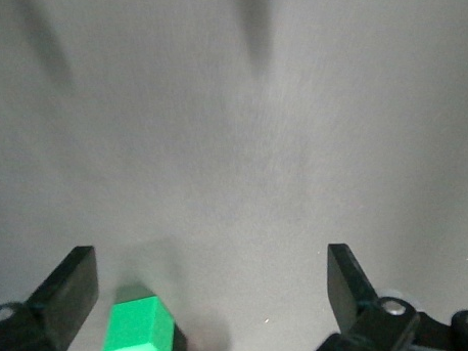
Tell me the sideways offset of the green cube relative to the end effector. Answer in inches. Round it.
For the green cube: 2 inches to the left.
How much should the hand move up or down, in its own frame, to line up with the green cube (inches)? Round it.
3 inches down.
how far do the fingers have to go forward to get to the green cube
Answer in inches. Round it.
Looks like 4 inches.
